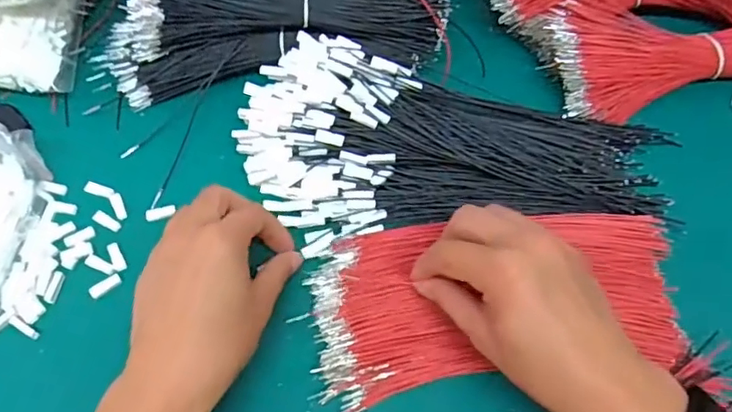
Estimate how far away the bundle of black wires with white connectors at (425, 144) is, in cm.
38.3
